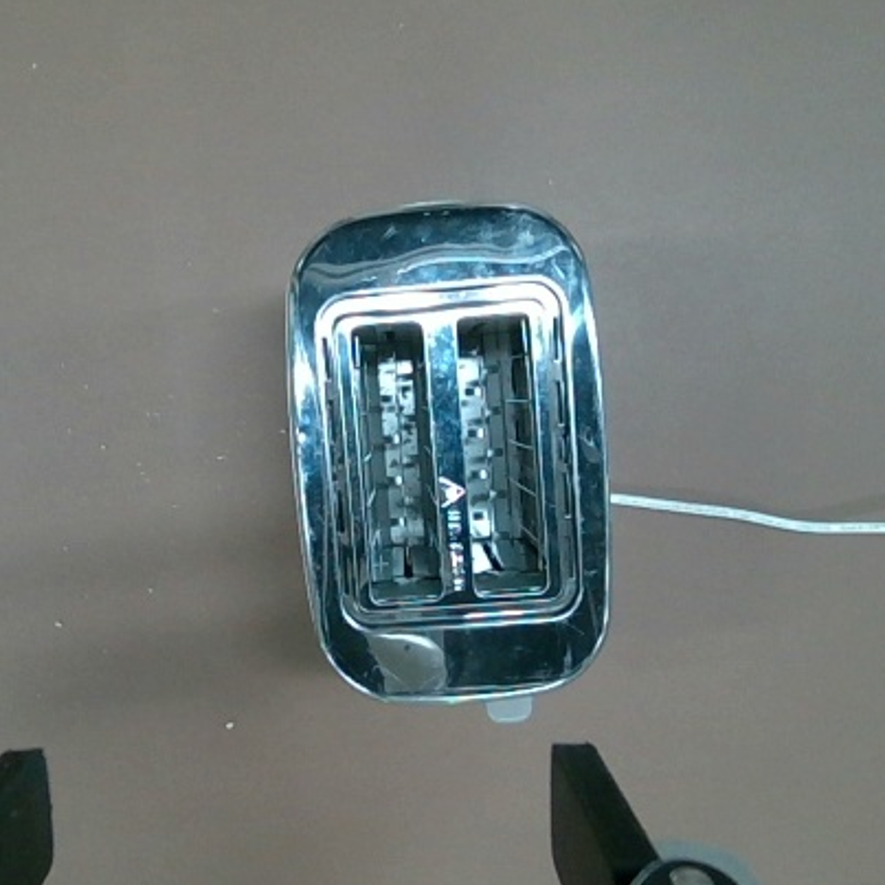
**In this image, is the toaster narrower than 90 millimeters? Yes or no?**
no

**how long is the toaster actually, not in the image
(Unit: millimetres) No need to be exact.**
241 millimeters

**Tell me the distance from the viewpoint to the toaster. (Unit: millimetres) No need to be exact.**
417 millimeters

